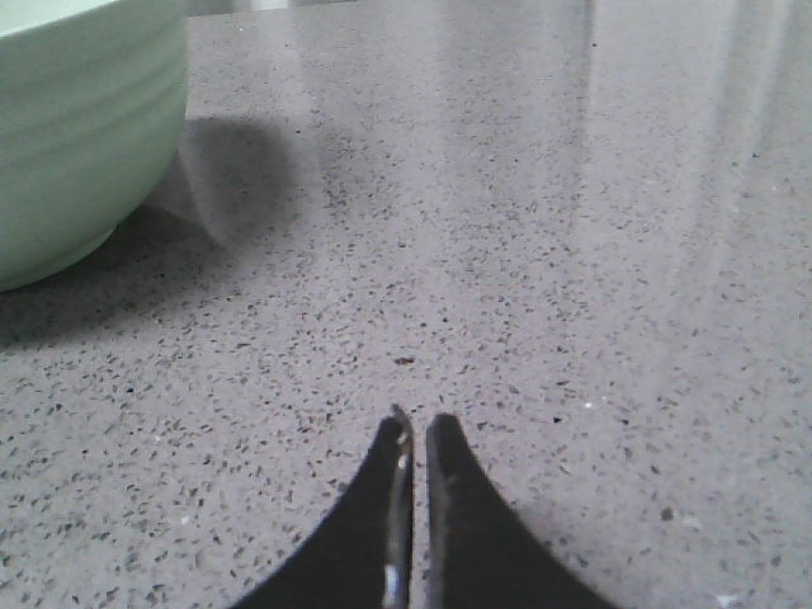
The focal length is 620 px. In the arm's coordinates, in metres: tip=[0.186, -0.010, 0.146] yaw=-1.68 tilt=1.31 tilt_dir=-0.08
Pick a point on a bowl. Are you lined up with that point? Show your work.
Bowl: at (76, 127)
Spot straight below the gripper: (434, 568)
Error right in the picture ≈ -0.097 m
Error up in the picture ≈ 0.110 m
Picture right, in the arm's axes = (cos(yaw), sin(yaw)) = (cos(-1.68), sin(-1.68)) = (-0.109, -0.994)
Picture up, in the arm's axes = (-sin(yaw), cos(yaw)) = (0.994, -0.109)
Move = error right * picture right + error up * picture up = -0.097 * (-0.109, -0.994) + 0.110 * (0.994, -0.109) = (0.120, 0.084) m
Target = tip + move = (0.186, -0.010) + (0.120, 0.084) = (0.306, 0.074) m
Distance to move = sqrt(0.120^2 + 0.084^2) = 0.146 m
Lined up (within 0.02 m)? 0.146 >= 0.02, so no
